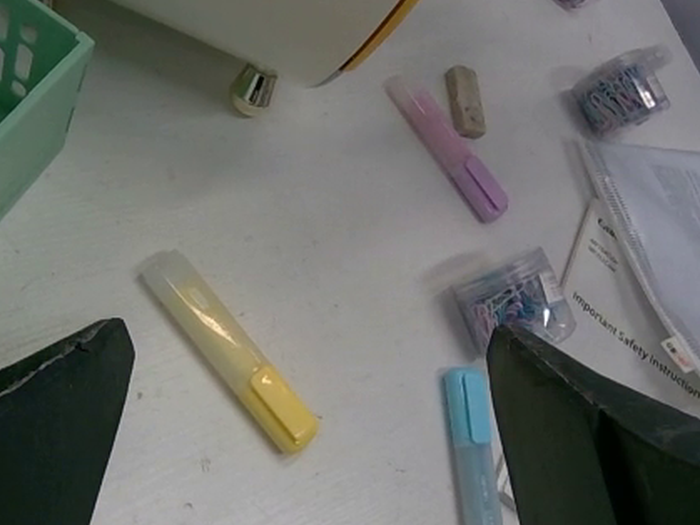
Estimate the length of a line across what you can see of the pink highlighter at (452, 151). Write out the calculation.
Real span ≈ 11.9 cm
Edges: (396, 77), (500, 215)
Span in pixels = √((500 - 396)² + (215 - 77)²) = 173 px
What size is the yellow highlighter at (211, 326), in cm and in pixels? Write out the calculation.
Real span ≈ 11.9 cm
Edges: (154, 256), (305, 443)
Span in pixels = √((305 - 154)² + (443 - 256)²) = 240 px
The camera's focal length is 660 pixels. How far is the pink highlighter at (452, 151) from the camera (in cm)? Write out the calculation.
Distance from the camera = focal length × real span / span in pixels = 660 × 11.9 / 173 = 45.4 cm
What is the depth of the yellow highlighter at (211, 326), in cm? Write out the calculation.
Distance from the camera = focal length × real span / span in pixels = 660 × 11.9 / 240 = 32.7 cm
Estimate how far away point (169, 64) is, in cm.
37.4
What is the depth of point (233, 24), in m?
0.288
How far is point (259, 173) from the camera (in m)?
0.379
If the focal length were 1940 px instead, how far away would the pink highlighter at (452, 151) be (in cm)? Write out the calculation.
Distance from the camera = focal length × real span / span in pixels = 1940 × 11.9 / 173 = 133.4 cm
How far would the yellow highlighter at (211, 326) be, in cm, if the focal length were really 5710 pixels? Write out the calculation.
Distance from the camera = focal length × real span / span in pixels = 5710 × 11.9 / 240 = 283.1 cm
